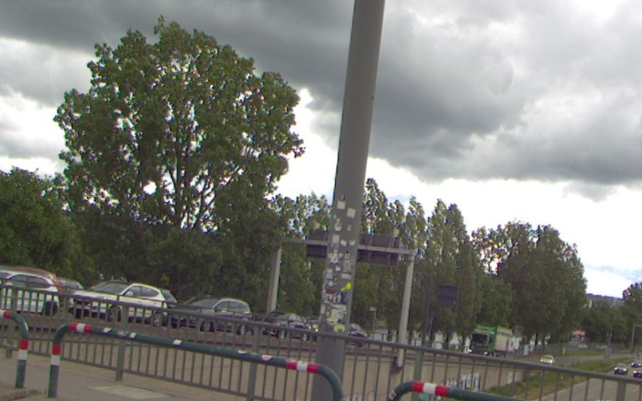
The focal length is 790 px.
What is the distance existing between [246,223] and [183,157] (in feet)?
40.5

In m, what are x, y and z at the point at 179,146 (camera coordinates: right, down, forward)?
(-9.81, -3.52, 56.72)

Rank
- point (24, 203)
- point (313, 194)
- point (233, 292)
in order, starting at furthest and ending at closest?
point (313, 194), point (233, 292), point (24, 203)

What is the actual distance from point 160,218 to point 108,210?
452 centimetres

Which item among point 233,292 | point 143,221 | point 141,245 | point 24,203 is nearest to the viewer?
point 24,203

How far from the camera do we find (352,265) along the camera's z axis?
921cm

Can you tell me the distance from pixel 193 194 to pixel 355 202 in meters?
44.3

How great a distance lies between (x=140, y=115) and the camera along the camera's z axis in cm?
4999

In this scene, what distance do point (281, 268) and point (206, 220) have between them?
15509mm

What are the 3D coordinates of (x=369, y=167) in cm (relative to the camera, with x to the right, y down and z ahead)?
(59, -38, 946)

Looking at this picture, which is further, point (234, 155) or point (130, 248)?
point (130, 248)

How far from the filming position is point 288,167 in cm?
5751

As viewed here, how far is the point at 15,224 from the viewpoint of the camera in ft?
131

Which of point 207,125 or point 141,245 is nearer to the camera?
point 207,125

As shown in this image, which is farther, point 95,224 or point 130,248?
point 130,248

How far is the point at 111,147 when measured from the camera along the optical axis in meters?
54.1

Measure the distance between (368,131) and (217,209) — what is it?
42490mm

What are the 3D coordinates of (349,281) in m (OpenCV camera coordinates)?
(0.34, 0.91, 9.23)

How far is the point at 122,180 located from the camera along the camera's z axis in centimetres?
5028

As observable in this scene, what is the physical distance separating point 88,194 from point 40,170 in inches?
582

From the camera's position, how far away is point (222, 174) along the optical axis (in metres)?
53.7

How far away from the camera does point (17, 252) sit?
1557 inches

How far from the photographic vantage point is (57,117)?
51.6m
